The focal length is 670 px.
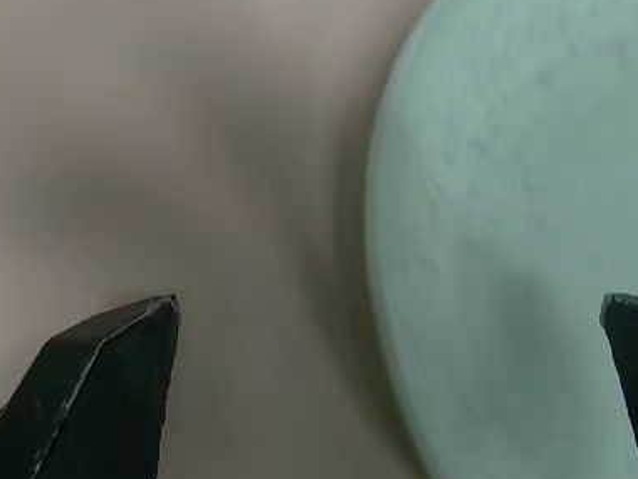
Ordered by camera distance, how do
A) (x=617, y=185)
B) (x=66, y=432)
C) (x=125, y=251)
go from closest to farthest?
(x=66, y=432) < (x=125, y=251) < (x=617, y=185)

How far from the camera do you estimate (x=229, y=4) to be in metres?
0.140

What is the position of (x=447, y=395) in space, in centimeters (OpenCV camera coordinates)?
(2.2, 2.7, 11.3)

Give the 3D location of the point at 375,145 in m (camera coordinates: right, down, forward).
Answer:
(0.011, -0.019, 0.132)

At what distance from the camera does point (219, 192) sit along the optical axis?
0.120m

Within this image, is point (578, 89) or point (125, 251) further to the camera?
point (578, 89)

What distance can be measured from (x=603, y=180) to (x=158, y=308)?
0.105 meters

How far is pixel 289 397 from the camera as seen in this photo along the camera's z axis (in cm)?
10.8

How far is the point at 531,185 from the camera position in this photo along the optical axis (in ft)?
0.457

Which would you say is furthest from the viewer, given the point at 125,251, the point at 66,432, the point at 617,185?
the point at 617,185

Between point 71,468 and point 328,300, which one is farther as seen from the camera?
point 328,300

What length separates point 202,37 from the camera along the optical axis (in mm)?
134

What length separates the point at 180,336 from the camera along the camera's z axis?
0.107 meters

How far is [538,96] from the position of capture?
0.487 ft

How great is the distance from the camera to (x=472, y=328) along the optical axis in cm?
12.0

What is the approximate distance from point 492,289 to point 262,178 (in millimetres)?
48

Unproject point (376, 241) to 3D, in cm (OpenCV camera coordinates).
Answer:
(1.1, 0.0, 12.4)

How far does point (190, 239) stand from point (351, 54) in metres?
0.060

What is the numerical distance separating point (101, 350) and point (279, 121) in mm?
68

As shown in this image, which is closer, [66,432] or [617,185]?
[66,432]

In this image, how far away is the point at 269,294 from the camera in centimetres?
11.5

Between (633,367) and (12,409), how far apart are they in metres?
0.081
